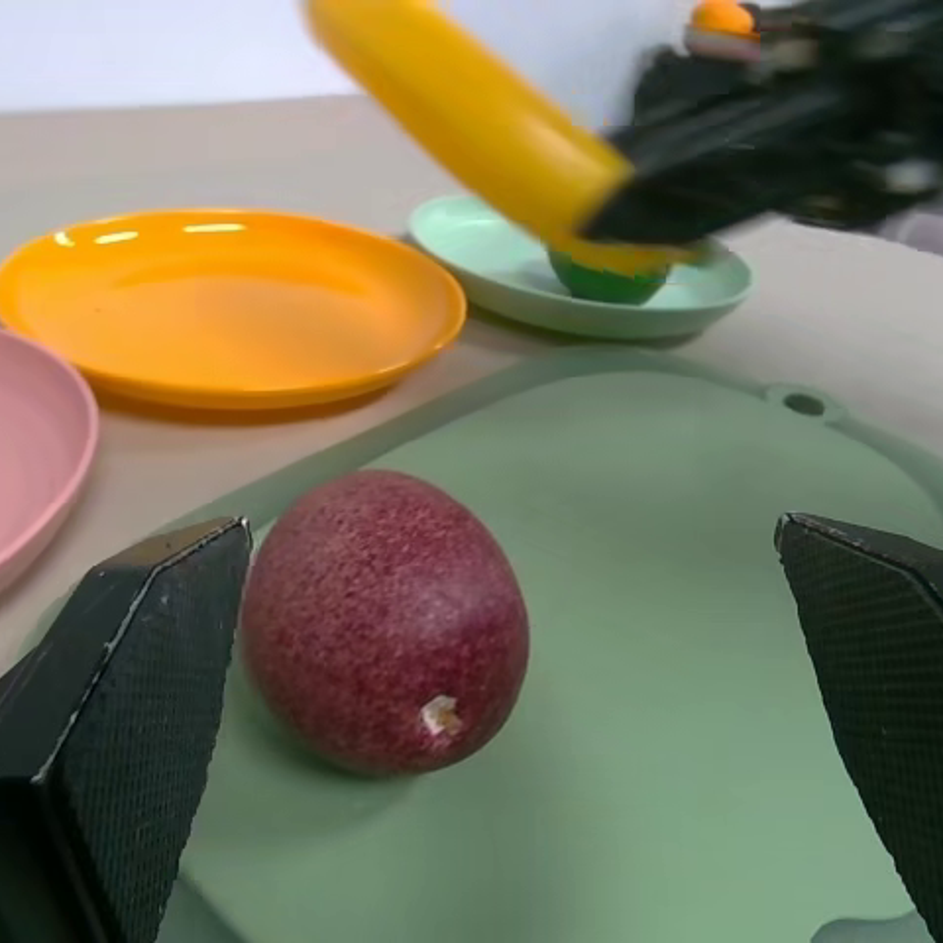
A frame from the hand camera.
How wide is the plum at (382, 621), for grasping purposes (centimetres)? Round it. 6
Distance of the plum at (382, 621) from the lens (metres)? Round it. 0.14
